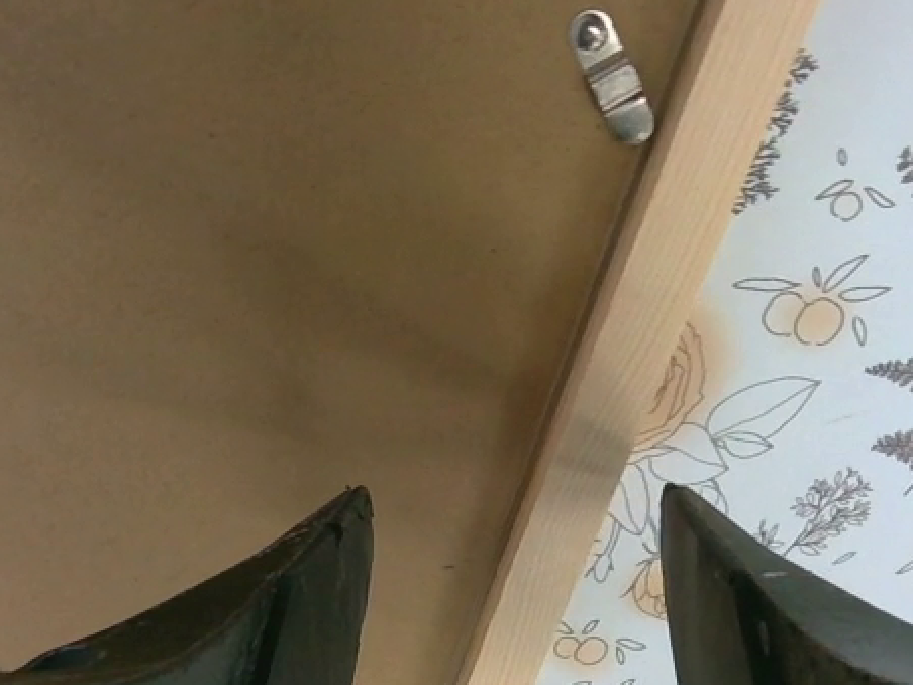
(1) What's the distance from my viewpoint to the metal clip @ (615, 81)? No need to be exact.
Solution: Roughly 5 in.
